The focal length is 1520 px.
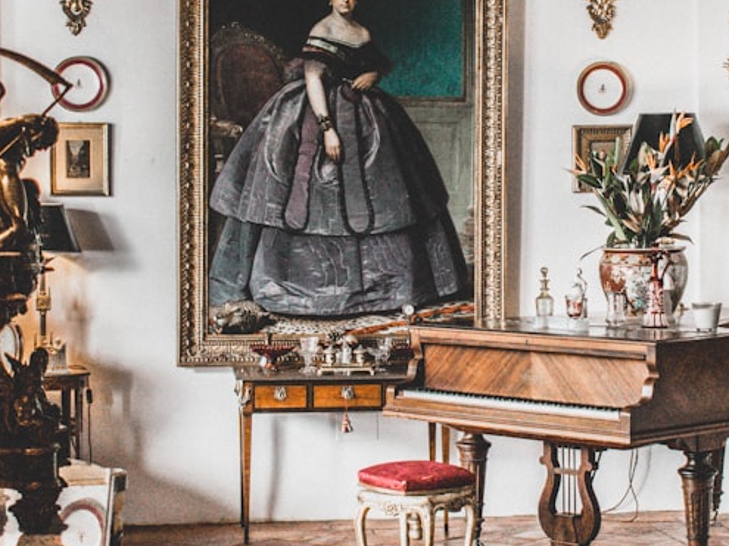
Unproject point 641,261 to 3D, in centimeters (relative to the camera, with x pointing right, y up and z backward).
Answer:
(122, 5, -662)

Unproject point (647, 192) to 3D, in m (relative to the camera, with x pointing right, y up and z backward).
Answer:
(1.26, 0.36, -6.68)

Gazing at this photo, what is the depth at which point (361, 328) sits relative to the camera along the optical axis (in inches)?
309

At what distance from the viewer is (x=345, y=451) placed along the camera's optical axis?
8065 millimetres

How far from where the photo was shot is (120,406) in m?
7.98

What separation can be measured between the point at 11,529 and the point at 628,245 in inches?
167

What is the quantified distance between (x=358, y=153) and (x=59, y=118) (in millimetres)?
1524

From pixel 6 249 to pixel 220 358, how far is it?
4.91m

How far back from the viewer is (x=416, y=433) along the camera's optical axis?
8100 millimetres

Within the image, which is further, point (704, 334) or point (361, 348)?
point (361, 348)

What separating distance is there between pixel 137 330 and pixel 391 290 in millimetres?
1317

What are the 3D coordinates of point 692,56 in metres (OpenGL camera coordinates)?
(1.78, 1.17, -8.09)

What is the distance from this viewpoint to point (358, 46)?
7.94 metres

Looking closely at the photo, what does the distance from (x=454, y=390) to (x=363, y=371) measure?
2.69 feet

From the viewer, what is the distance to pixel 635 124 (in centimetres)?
776

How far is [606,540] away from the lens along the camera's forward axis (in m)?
7.45

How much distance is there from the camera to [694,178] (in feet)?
23.1

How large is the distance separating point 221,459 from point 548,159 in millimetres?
2331

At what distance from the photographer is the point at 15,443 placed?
9.91 feet

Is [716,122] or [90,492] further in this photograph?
[716,122]

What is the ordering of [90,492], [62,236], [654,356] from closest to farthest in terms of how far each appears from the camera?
[90,492] < [654,356] < [62,236]

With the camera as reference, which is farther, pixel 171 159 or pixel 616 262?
pixel 171 159

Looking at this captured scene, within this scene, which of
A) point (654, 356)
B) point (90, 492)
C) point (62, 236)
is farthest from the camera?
point (62, 236)
